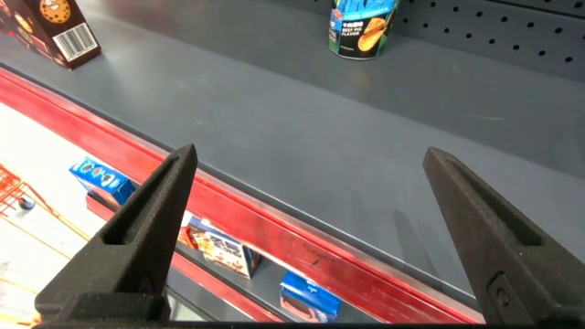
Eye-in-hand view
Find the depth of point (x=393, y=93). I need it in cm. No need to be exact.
30 centimetres
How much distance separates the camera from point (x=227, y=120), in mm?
277 millimetres
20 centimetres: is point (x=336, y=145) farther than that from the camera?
yep
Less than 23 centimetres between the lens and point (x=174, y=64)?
nope
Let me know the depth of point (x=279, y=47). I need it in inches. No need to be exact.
14 inches
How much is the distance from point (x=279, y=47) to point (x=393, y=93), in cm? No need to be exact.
14 centimetres
